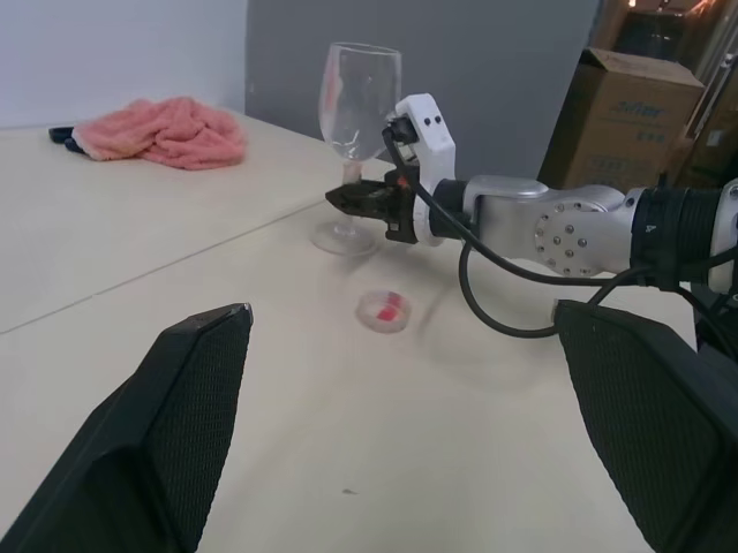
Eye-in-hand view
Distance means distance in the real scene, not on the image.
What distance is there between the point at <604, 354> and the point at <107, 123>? 62.8cm
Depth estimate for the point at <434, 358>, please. 31.7cm
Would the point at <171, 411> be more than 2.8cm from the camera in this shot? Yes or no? yes
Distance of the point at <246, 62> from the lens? 84.8cm
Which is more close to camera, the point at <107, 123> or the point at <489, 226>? the point at <489, 226>
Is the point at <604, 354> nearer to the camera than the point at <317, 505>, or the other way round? the point at <604, 354>
